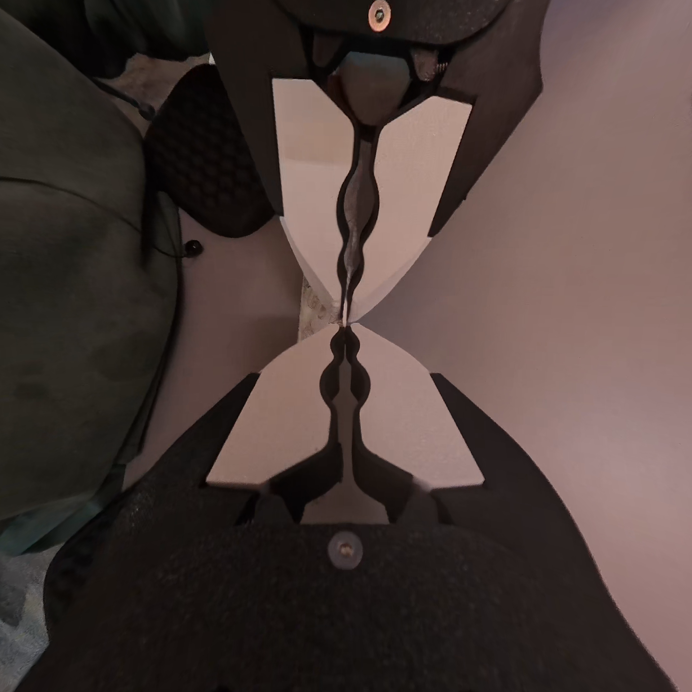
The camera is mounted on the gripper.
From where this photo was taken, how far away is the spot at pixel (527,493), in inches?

About 2.4 in

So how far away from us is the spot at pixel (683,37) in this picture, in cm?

About 17.8 cm

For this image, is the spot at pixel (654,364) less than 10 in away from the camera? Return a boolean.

True

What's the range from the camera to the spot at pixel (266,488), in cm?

About 6.3 cm

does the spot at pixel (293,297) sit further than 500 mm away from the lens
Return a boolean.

False

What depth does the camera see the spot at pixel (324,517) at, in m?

About 0.198 m

